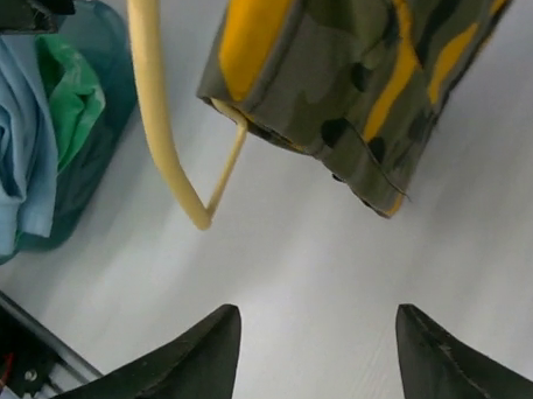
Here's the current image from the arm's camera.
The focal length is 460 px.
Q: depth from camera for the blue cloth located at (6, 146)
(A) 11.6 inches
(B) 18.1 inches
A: B
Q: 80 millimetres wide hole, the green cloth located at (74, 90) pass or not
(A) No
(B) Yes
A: B
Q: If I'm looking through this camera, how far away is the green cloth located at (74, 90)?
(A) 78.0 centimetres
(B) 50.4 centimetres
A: B
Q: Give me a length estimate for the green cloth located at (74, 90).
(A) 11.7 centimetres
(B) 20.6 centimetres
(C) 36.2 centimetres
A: A
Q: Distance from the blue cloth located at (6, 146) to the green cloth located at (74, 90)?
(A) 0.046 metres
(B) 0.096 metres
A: B
